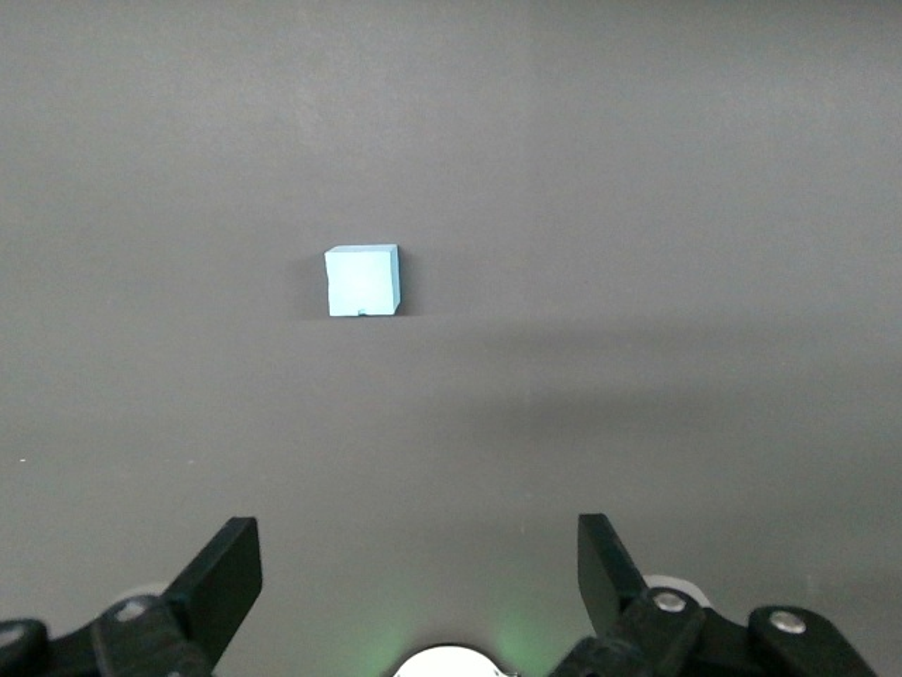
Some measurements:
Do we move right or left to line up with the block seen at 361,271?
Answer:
Left, that's it.
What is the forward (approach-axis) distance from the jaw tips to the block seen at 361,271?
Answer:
34.3 centimetres ahead.
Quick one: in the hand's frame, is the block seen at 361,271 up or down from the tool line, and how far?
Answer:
Move the gripper 9.9 centimetres up.
